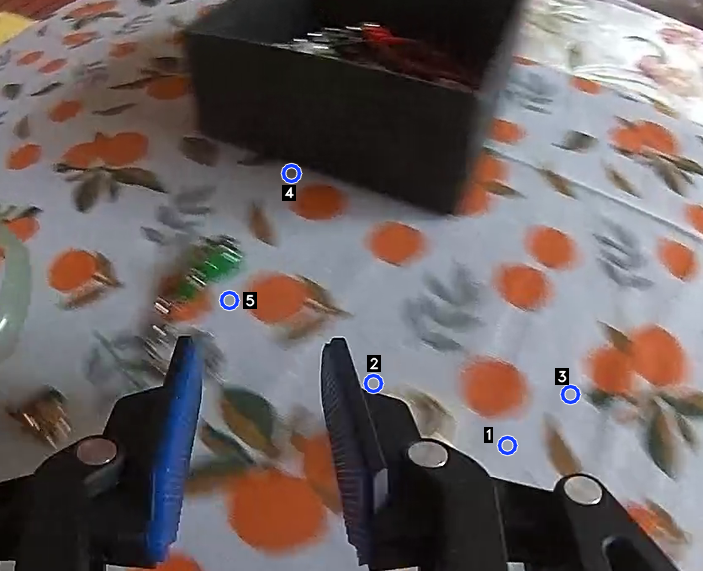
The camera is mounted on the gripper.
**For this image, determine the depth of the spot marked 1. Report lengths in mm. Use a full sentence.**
Seen from the camera, the spot marked 1 lies at a depth of 147 millimetres.

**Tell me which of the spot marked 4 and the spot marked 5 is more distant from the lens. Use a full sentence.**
Of the spot marked 4 and the spot marked 5, the one farther from the camera is the spot marked 4.

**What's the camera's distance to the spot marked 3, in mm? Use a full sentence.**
Along the camera's viewing axis, the spot marked 3 is 157 millimetres out.

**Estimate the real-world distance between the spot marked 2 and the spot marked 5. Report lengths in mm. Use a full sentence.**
The 3D distance between the spot marked 2 and the spot marked 5 comes to 57 millimetres.

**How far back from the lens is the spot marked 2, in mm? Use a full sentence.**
The camera's distance to the spot marked 2 comes out to 159 millimetres.

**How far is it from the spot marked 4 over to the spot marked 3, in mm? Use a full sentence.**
The actual distance between the spot marked 4 and the spot marked 3 is close to 141 millimetres.

